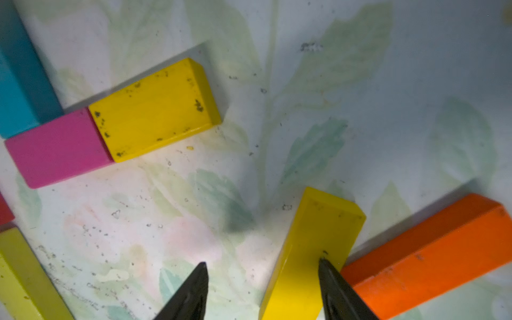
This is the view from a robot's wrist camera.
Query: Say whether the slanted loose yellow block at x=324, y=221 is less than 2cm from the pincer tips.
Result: nope
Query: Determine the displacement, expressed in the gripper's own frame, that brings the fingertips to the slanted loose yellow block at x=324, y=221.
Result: right: 3.3cm, up: 2.4cm, forward: 0.7cm
